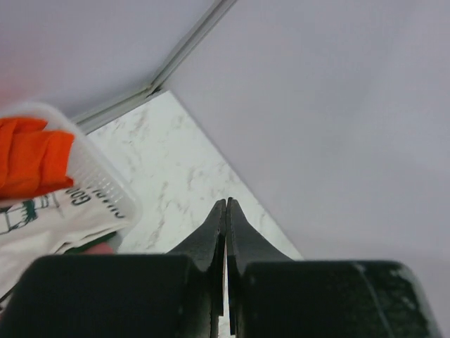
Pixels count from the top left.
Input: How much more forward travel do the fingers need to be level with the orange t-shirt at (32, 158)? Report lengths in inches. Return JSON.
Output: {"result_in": 7.1}
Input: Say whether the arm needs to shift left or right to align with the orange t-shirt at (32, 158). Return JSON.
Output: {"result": "left"}
